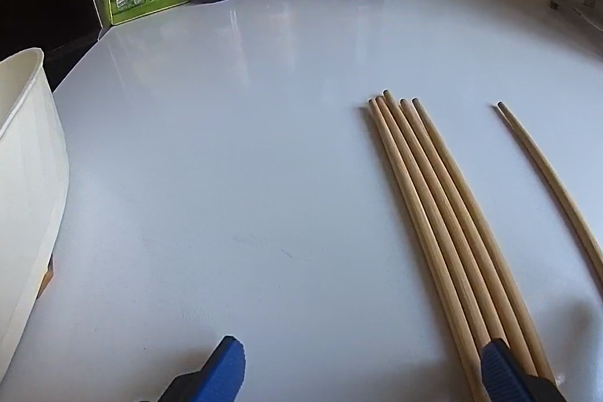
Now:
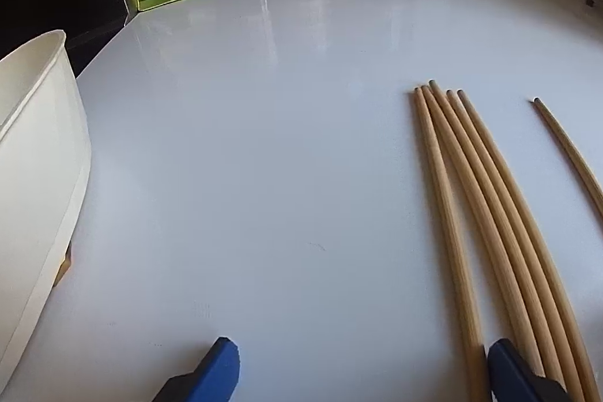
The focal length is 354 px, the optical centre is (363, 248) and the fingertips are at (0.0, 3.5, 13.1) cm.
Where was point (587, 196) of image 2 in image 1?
[551, 194]
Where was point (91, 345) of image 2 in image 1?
[79, 353]
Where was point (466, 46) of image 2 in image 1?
[427, 55]
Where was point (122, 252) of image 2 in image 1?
[102, 263]
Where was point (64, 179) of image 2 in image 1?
[46, 193]
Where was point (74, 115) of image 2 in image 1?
[52, 130]
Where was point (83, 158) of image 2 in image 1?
[62, 172]
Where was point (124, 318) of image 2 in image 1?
[109, 326]
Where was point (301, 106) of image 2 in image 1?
[267, 119]
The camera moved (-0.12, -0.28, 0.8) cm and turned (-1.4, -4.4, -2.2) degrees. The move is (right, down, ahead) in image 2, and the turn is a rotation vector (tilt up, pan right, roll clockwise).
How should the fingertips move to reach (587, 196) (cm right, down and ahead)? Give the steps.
Match in image 1: (551, 194)
Lens distortion: too large to triangulate
Depth by eye ≈ 16.1 cm
Right of the camera ≈ 12.0 cm
Down from the camera ≈ -2.8 cm
Offset = (right, down, depth) - fingertips = (12.0, -2.8, 16.1) - (0.0, 3.5, 13.1) = (12.0, -6.3, 3.0) cm
Would closing now pinch that exact spot? no
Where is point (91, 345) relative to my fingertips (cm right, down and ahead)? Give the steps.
Match in image 1: (79, 353)
Lens distortion: too large to triangulate
Depth by eye ≈ 11.6 cm
Right of the camera ≈ -11.9 cm
Down from the camera ≈ 4.3 cm
Offset = (right, down, depth) - fingertips = (-11.9, 4.3, 11.6) - (0.0, 3.5, 13.1) = (-11.9, 0.8, -1.5) cm
Would closing now pinch that exact spot? no
